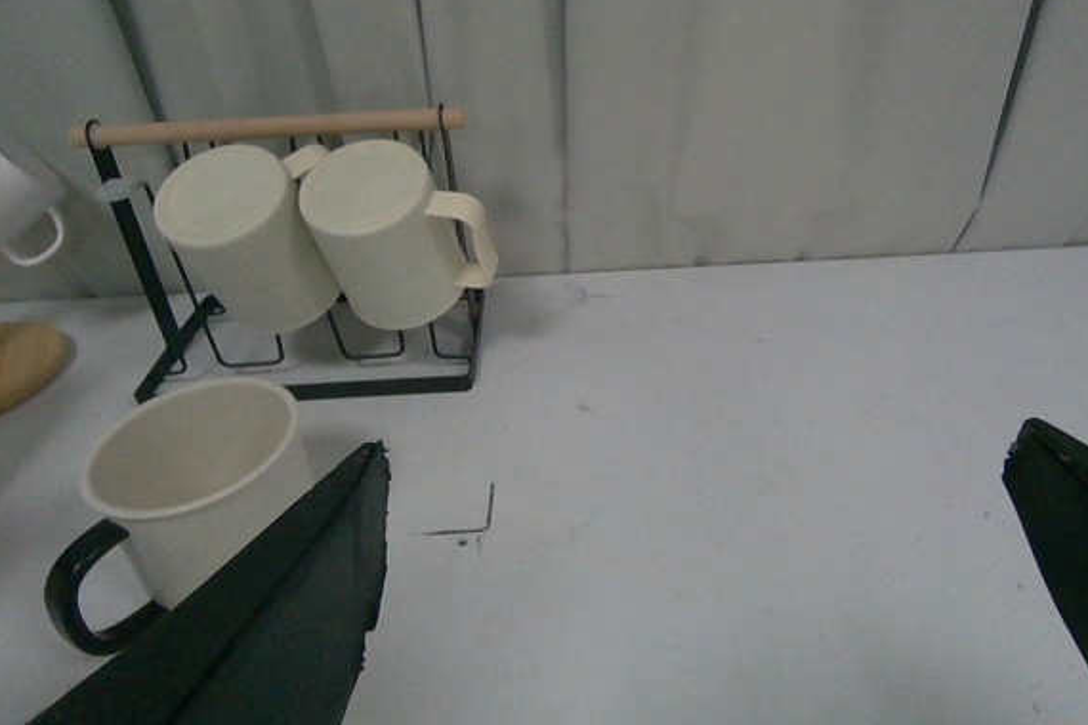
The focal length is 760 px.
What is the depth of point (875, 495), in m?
0.425
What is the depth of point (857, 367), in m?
0.525
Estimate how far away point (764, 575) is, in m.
0.381
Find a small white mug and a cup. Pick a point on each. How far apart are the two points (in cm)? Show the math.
Small white mug: pixel (226, 208), depth ≈ 40.7 cm
Cup: pixel (205, 466), depth ≈ 39.1 cm
Difference across the image ≈ 13.5 cm
Depth difference = 40.7 - 39.1 = 1.6 cm
Total distance = √(difference across the image² + depth difference²) = √(13.5² + 1.6²) = 13.6 cm
